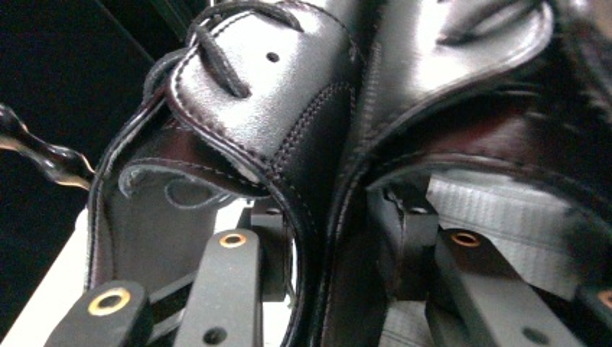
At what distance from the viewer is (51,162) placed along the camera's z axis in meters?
0.131

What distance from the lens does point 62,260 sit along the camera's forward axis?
39.9 cm

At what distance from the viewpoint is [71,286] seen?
0.371 m

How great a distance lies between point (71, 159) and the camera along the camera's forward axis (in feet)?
0.454

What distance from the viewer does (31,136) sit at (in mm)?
126

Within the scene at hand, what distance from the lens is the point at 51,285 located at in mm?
384

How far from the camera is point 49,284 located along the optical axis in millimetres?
386

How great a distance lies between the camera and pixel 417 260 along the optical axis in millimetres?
74

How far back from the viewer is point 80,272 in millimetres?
378
